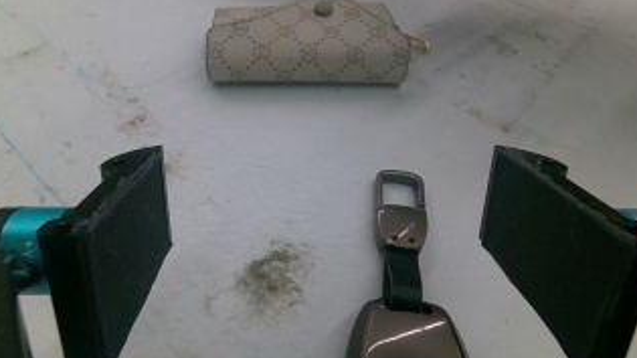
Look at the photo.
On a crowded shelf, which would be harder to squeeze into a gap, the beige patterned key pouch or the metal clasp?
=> The beige patterned key pouch.
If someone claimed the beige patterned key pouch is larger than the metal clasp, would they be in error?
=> No.
